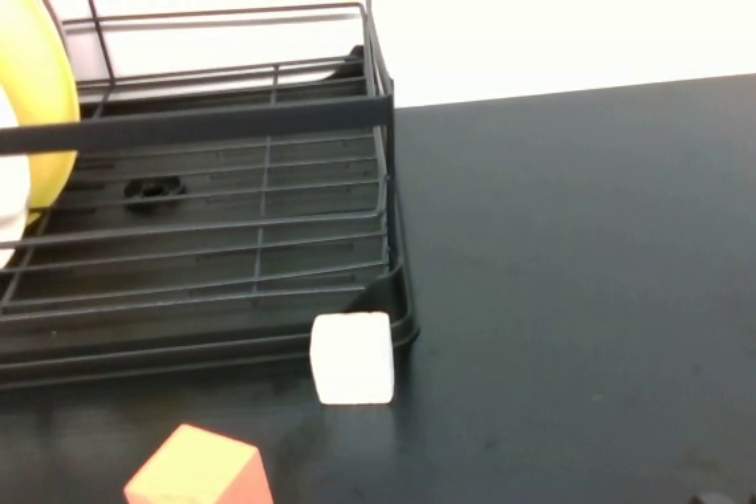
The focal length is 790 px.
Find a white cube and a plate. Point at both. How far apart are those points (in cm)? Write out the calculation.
White cube: at (352, 361), depth ≈ 31.9 cm
Plate: at (36, 76), depth ≈ 37.3 cm
Difference across the image ≈ 19.9 cm
Depth difference = 37.3 - 31.9 = 5.4 cm
Total distance = sqrt(difference across the image^2 + depth difference^2) = sqrt(19.9^2 + 5.4^2) = 20.6 cm
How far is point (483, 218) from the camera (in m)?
0.433
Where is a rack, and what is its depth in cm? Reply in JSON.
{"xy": [226, 212], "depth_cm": 42.3}
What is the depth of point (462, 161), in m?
0.477
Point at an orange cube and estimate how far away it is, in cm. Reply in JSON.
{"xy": [199, 498], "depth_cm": 26.1}
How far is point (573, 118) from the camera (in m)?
0.517
